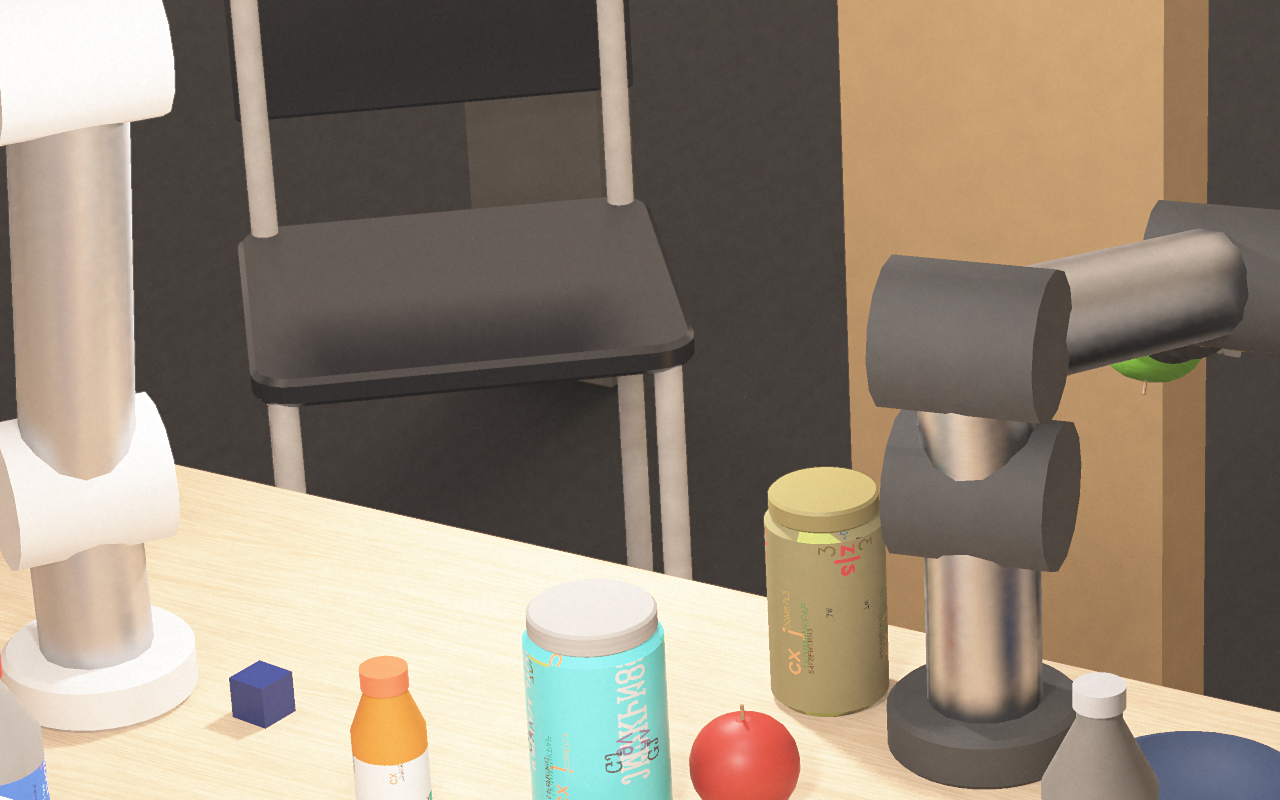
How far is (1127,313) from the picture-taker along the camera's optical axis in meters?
2.611

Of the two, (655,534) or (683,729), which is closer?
(683,729)

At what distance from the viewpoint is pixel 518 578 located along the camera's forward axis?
2.934 metres

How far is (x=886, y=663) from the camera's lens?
8.970 feet

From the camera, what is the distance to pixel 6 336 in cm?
538.1

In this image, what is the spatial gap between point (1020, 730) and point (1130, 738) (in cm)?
30.5

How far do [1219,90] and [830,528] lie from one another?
3443 millimetres

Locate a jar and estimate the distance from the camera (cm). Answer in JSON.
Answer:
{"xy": [596, 693], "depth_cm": 252.5}

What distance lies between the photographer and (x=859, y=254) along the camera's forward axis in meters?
3.777

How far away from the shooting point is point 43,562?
2.723 m

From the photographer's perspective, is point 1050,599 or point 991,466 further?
point 1050,599

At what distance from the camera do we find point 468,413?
509.0cm

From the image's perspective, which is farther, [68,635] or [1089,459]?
[1089,459]

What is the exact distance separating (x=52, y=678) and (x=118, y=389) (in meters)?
0.215

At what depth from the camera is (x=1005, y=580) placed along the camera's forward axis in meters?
2.597

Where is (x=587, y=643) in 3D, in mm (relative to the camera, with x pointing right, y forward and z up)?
(-32, 2515, -147)

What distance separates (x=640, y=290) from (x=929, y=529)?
166.4 centimetres

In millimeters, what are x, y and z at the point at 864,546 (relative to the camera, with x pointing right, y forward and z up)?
(144, 2679, -94)
